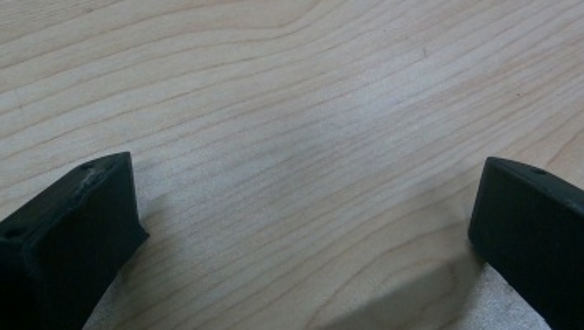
Tell me the distance from the viewpoint to the spot at pixel (499, 187). Measure in cm.
Answer:
The camera is separated from the spot at pixel (499, 187) by 7.8 centimetres.
How far is it from the spot at pixel (304, 245) over to the spot at pixel (355, 314), in cm?
Answer:
Measured point to point, the spot at pixel (304, 245) and the spot at pixel (355, 314) are 2.1 centimetres apart.
At what distance from the camera does the spot at pixel (409, 12) appear, in cm?
Answer:
Along the camera's viewing axis, the spot at pixel (409, 12) is 13.4 centimetres out.
Depth to the spot at pixel (304, 245), please. Measure in cm.
Answer:
The camera sees the spot at pixel (304, 245) at a depth of 9.6 centimetres.
What is the distance between the camera and the spot at pixel (434, 78), in cm?
Answer:
From the viewpoint of this photo, the spot at pixel (434, 78) is 12.1 centimetres away.
Estimate, in the real 3D scene, the distance from the spot at pixel (409, 12) to the spot at pixel (418, 245). Measure in cm.
Answer:
distance from the spot at pixel (409, 12) to the spot at pixel (418, 245) is roughly 8.6 centimetres
What's the camera's distance to the spot at pixel (109, 314), in cm?
Answer:
From where the picture was taken, the spot at pixel (109, 314) is about 8.6 centimetres away.
What is the distance between the spot at pixel (109, 314) and the spot at pixel (499, 187), measured point to point, in cm?
Answer:
As the crow flies, the spot at pixel (109, 314) to the spot at pixel (499, 187) is 9.4 centimetres.
